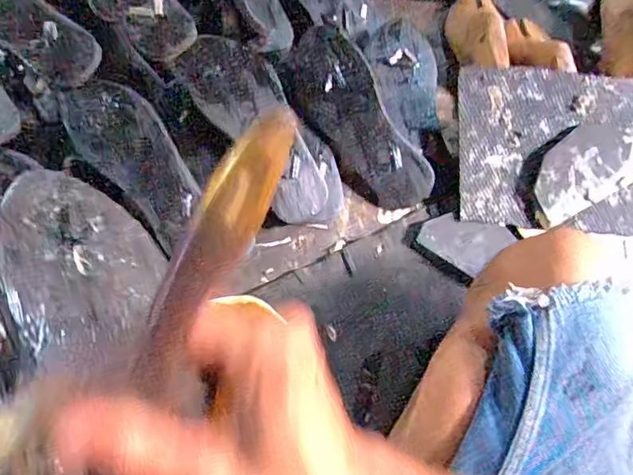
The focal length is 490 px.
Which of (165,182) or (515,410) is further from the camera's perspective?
(165,182)

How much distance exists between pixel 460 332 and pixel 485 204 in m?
0.206

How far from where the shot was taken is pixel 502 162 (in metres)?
0.585

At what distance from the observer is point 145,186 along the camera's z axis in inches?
22.13

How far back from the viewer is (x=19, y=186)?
28.0cm

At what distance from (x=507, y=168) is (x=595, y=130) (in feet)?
0.357

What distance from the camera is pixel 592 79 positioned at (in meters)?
0.577

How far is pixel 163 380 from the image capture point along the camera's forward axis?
0.666 feet

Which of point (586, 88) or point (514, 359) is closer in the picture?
point (514, 359)

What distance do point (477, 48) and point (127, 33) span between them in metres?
0.439

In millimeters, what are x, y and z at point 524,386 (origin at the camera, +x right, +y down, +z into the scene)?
(158, 113, 375)

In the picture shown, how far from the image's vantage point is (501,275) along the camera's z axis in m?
0.447

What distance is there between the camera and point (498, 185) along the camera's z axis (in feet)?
1.907

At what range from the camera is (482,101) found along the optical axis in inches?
22.94

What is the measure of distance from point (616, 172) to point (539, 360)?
308mm

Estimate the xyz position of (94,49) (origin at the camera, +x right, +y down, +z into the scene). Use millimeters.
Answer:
(-256, -217, 569)

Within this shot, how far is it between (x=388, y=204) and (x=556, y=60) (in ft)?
0.898

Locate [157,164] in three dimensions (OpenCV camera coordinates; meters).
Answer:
(-0.181, -0.083, 0.562)

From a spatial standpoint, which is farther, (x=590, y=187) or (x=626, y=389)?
(x=590, y=187)

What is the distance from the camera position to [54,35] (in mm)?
565

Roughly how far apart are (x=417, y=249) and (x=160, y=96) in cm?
34.5
